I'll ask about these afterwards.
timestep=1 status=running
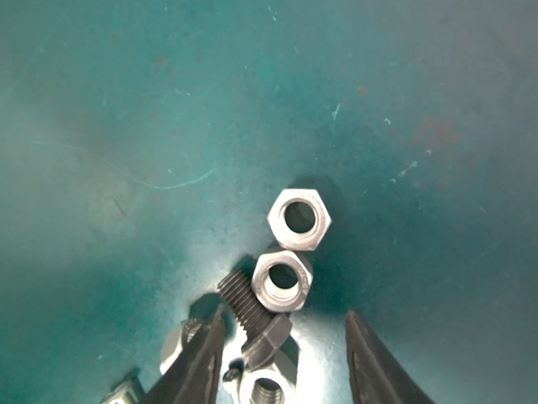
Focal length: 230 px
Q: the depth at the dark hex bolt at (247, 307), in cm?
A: 9.8
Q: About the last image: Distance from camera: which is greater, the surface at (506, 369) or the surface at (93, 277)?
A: surface at (93, 277)
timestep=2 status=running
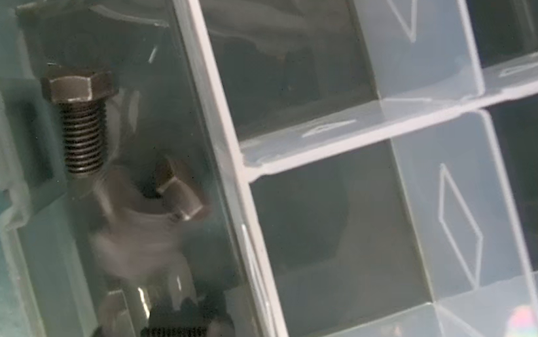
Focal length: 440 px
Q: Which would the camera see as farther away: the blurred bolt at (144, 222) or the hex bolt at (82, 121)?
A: blurred bolt
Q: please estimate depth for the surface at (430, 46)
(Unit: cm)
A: 13.8
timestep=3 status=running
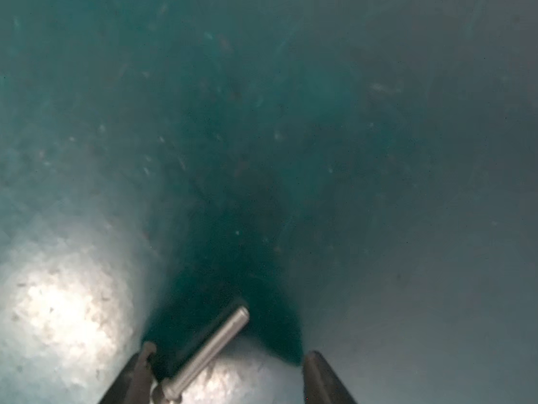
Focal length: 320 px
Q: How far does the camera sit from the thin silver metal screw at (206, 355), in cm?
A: 9.6
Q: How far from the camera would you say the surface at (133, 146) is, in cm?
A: 8.3
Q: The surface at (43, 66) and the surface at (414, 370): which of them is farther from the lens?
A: surface at (414, 370)
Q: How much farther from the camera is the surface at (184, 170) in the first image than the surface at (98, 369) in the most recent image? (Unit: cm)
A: 2.2
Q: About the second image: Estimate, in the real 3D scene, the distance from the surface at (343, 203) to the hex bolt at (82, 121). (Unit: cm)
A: 10.1
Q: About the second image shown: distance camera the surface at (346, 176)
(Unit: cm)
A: 18.0
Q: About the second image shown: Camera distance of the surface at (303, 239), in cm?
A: 17.9
